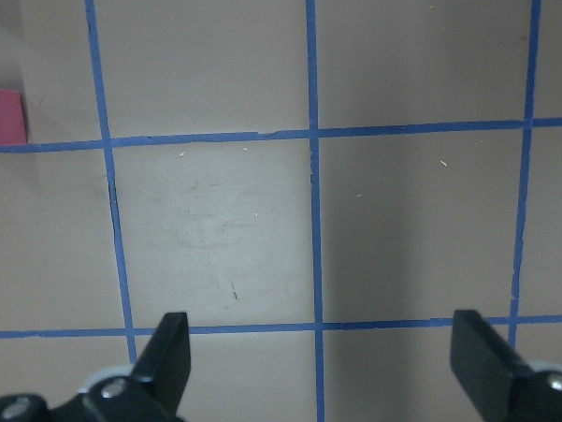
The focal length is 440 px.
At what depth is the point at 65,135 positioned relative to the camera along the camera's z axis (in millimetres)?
506

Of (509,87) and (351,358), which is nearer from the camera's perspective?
(509,87)

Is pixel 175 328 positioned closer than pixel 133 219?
Yes

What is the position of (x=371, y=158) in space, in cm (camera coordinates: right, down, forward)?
(10.3, -6.0, 49.8)

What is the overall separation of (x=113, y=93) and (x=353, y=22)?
0.275 metres

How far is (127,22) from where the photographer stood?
47.9cm

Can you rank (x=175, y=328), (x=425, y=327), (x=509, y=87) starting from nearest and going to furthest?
(x=175, y=328), (x=509, y=87), (x=425, y=327)

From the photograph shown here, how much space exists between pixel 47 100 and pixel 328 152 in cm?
32.4

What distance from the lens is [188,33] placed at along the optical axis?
47.9 cm

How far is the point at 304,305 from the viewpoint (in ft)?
1.761

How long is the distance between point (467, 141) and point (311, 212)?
19.3 centimetres

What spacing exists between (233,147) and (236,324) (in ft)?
0.716

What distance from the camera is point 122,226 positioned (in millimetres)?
526

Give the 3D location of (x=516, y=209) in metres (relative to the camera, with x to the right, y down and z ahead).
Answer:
(0.274, -0.002, 0.503)

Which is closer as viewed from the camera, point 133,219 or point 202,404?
point 133,219

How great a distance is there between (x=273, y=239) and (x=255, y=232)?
0.074 feet

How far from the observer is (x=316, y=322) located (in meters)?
0.540

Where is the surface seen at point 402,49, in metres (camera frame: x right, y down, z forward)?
(0.132, -0.176, 0.473)

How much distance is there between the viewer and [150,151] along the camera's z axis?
506 millimetres

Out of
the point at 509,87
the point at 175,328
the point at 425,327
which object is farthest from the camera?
the point at 425,327

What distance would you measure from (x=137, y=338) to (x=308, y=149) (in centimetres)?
31.8

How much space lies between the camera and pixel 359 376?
0.553 metres

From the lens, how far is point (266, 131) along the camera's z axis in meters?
0.496
